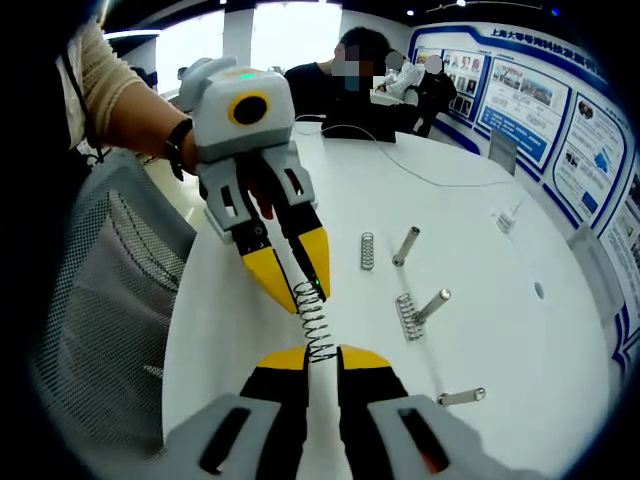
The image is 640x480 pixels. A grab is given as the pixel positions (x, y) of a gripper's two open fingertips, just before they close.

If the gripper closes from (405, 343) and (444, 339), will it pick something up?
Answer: No

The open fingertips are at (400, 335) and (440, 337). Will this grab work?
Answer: No

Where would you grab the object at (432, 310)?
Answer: [[420, 296], [440, 320]]

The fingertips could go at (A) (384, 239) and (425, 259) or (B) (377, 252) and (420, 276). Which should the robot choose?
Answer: A

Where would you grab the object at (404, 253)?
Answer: [[390, 242], [420, 252]]

